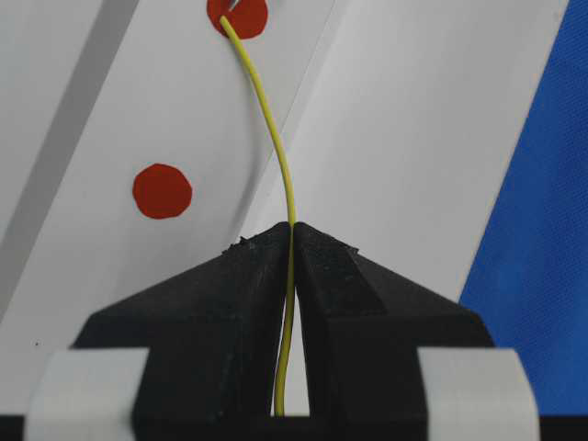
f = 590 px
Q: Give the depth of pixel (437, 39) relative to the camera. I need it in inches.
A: 8.2 inches.
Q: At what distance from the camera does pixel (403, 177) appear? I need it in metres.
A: 0.207 metres.
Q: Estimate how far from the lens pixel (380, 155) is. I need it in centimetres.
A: 20.5 centimetres.
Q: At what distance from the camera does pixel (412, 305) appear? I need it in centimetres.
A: 8.4 centimetres.
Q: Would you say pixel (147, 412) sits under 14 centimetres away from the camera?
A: Yes.
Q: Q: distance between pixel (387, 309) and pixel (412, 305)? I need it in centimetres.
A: 0.4 centimetres.
